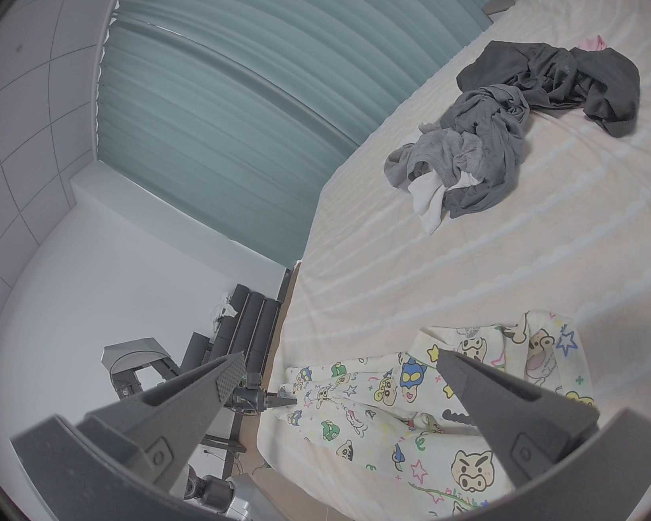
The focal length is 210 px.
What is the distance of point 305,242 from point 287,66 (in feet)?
5.400

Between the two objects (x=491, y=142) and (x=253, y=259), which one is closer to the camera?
(x=491, y=142)

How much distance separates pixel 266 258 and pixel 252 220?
0.577 meters

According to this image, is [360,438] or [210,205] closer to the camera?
[360,438]

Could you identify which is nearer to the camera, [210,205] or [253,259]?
[210,205]

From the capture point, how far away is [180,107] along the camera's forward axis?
3.905 ft

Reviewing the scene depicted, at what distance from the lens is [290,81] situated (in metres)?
1.060

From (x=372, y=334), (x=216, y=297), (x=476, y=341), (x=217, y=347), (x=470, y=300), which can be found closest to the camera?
(x=476, y=341)

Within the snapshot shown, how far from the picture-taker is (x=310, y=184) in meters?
1.684

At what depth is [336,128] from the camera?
1284 millimetres

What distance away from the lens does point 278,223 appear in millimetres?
2068

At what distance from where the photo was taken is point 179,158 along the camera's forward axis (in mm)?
1545

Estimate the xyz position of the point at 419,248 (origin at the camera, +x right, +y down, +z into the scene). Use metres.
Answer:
(0.184, -0.023, 0.382)

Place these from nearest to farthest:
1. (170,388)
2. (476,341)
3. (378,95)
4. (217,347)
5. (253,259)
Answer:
(170,388) → (476,341) → (378,95) → (217,347) → (253,259)

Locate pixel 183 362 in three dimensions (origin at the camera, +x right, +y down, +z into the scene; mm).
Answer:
(-1262, 897, 1506)

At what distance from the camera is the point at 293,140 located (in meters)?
1.393

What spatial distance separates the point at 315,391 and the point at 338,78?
60.98 inches

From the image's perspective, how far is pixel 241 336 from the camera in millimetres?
1920

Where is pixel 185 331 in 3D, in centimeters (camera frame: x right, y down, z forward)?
(-140.3, 70.9, 177.3)

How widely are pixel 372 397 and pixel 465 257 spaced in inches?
10.18

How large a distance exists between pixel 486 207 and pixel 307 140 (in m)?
1.419

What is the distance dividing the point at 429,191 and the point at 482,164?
0.372 ft

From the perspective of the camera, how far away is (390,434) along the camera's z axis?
20.8cm
